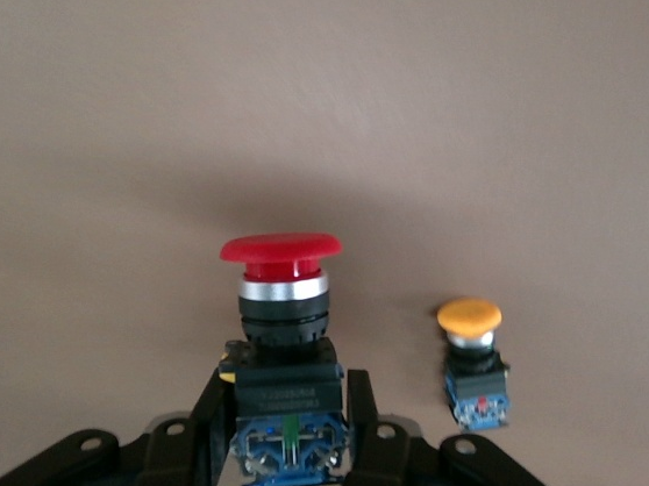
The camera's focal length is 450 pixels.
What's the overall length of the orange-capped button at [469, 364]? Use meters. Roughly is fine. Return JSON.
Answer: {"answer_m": 0.09}
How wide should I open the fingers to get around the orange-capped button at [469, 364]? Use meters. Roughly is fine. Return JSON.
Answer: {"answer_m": 0.04}
